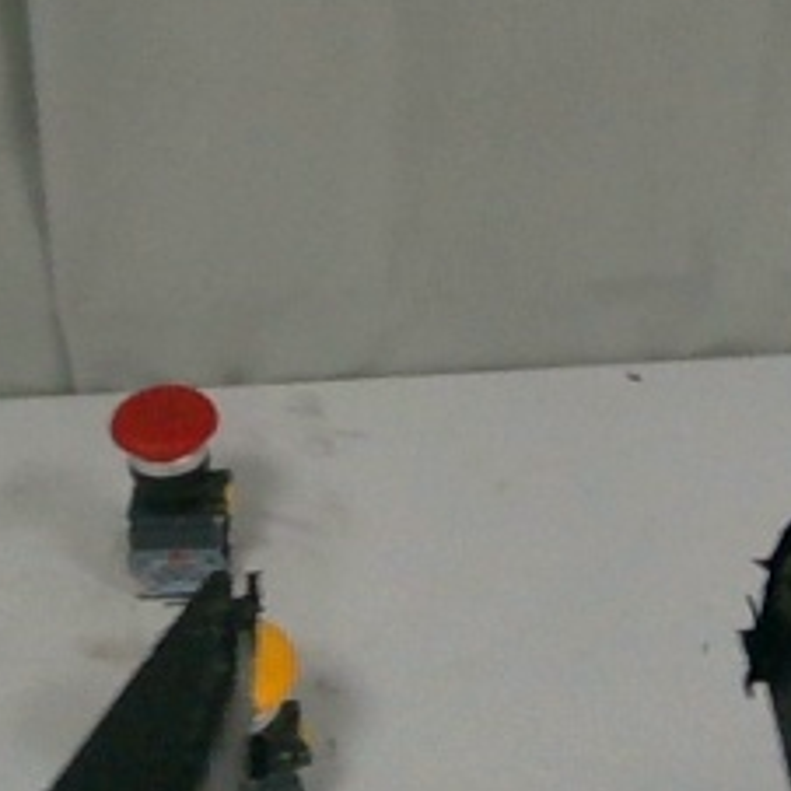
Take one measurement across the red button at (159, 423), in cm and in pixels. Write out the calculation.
Actual span ≈ 3.5 cm
Opposite edges: (113, 423), (215, 423)
Span in pixels = 215 − 113 = 102 px
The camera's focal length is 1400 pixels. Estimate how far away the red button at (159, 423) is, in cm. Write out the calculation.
Distance = focal length × actual span / span in pixels = 1400 × 3.5 / 102 = 48.0 cm
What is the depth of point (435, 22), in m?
0.502
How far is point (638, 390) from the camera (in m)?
0.605
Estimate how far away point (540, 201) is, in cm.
55.4
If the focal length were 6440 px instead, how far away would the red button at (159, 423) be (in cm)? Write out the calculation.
Distance = focal length × actual span / span in pixels = 6440 × 3.5 / 102 = 221.0 cm
